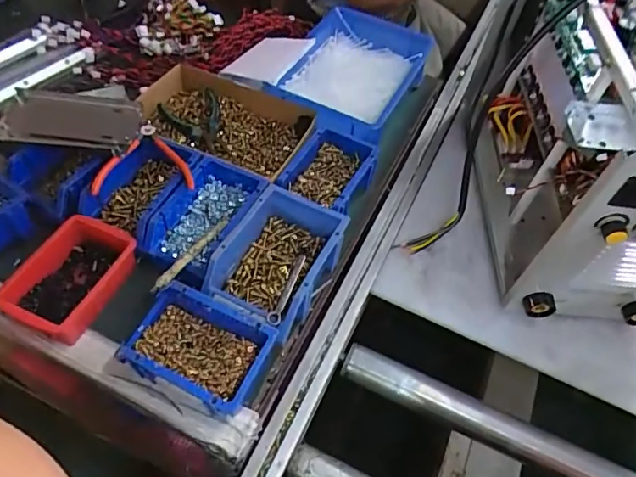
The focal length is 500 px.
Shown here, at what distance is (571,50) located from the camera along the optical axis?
2.017 ft

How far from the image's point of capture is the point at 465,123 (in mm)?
888

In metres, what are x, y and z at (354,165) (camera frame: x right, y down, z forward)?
(0.055, -0.110, 0.741)

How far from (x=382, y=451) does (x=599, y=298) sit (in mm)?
487

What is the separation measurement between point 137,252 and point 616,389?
0.652m

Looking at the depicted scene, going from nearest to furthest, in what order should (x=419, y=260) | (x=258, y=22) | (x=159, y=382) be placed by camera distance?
(x=159, y=382)
(x=419, y=260)
(x=258, y=22)

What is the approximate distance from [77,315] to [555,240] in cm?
54.8

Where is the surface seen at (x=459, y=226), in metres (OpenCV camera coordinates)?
(0.215, -0.019, 0.756)

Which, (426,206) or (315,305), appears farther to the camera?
(426,206)

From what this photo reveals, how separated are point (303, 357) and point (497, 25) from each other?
58.8 centimetres

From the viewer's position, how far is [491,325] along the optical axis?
66.5 centimetres

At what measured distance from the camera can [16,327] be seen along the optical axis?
0.591 m

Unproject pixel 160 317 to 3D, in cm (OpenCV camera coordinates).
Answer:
(-18.8, 9.5, 59.1)

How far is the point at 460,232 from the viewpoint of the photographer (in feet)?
2.475

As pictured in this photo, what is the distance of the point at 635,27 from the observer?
0.624 m

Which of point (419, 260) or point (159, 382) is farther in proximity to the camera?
point (419, 260)

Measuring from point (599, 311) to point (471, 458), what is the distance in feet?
1.009

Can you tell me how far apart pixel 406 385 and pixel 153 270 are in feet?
1.216

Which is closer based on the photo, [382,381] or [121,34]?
[382,381]

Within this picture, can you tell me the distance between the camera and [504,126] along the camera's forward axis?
800 millimetres

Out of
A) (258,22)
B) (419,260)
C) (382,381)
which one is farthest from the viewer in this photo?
(258,22)

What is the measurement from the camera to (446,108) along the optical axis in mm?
907

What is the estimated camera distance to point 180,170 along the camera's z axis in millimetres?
695
